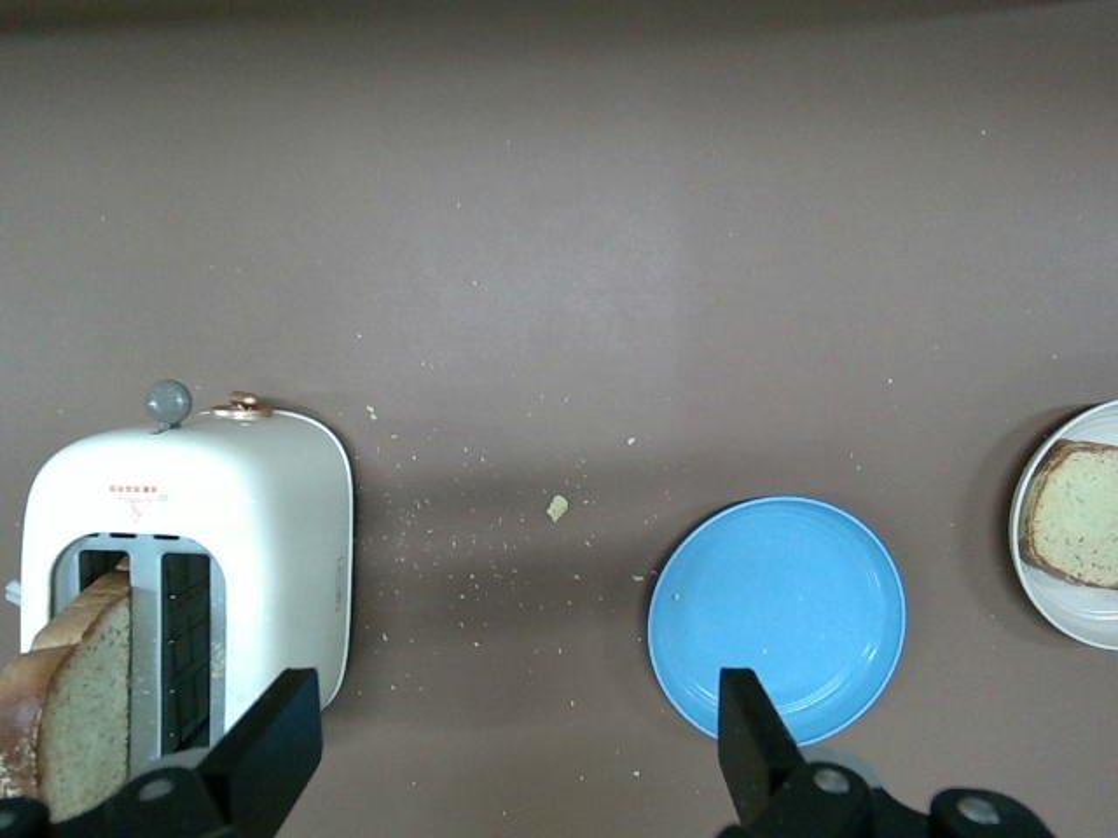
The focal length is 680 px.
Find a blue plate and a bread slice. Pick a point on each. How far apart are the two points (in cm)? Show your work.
Blue plate: at (781, 589), depth ~ 52.4 cm
Bread slice: at (1069, 515), depth ~ 51.0 cm
Gap across the image ~ 22.4 cm
Depth gap = 52.4 - 51.0 = 1.4 cm
Total distance = sqrt(gap across the image**2 + depth gap**2) = sqrt(22.4**2 + 1.4**2) = 22.4 cm
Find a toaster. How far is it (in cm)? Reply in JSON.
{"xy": [222, 505], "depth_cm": 34.6}
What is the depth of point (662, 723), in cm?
53.7
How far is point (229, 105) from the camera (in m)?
0.480
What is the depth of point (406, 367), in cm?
50.2
